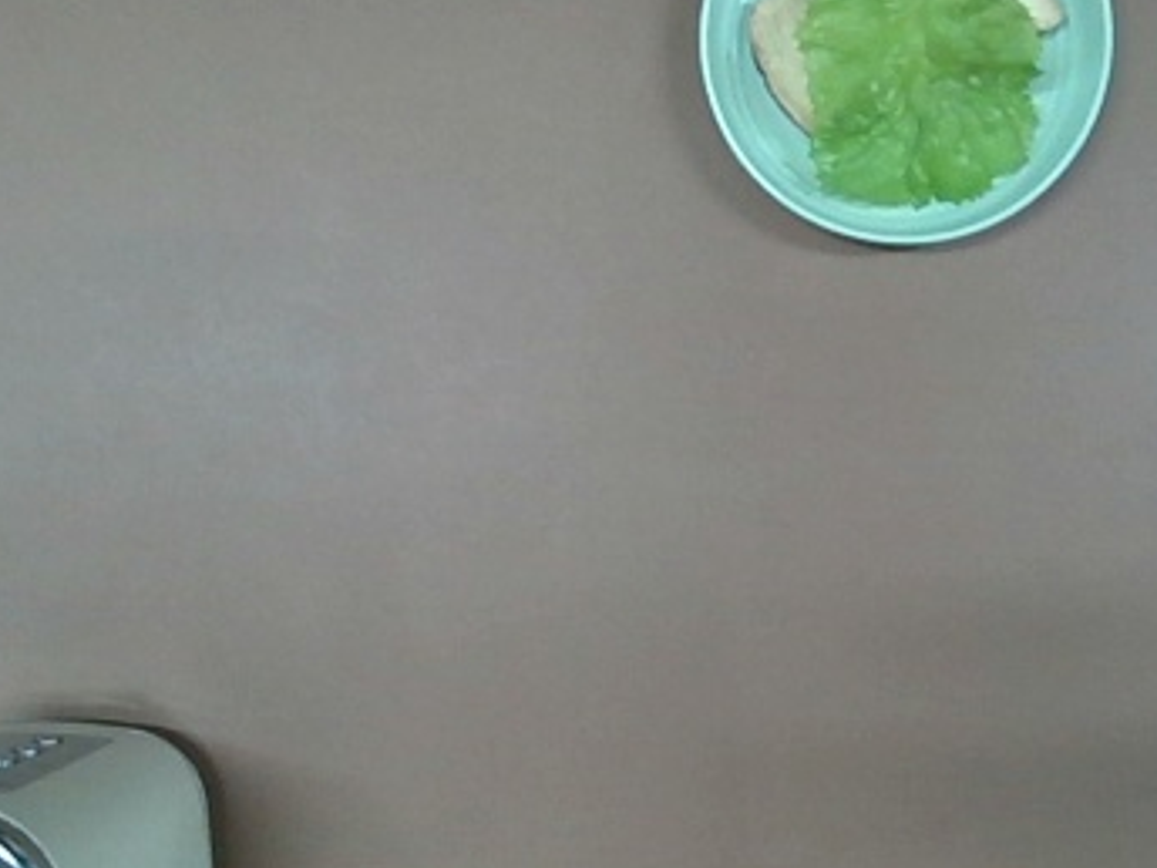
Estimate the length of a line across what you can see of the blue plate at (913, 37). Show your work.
True size ≈ 19.9 cm
Edge pixels: (701, 37), (1111, 37)
Apparent size = 1111 − 701 = 410 px
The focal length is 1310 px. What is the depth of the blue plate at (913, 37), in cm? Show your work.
Depth = focal length × true size / apparent size = 1310 × 19.9 / 410 = 63.6 cm
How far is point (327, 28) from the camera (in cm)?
66.2
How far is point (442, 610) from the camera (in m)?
0.672
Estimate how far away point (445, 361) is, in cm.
66.7
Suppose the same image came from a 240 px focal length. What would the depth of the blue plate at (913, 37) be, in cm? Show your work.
Depth = focal length × true size / apparent size = 240 × 19.9 / 410 = 11.6 cm
